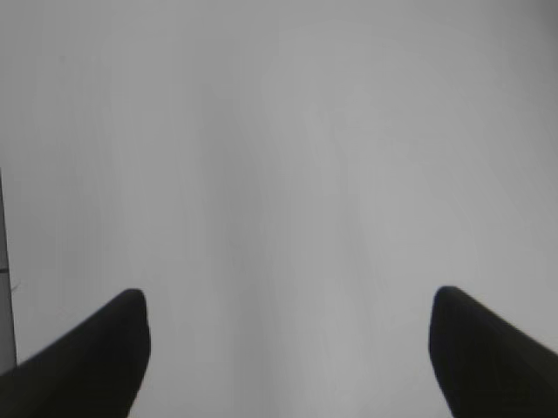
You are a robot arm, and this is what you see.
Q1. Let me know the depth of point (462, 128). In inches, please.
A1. approx. 15.0 inches

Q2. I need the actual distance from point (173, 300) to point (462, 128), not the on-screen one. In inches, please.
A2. approx. 12.0 inches

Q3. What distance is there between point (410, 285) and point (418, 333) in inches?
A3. approx. 1.6 inches

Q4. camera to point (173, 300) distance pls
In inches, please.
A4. approx. 15.8 inches

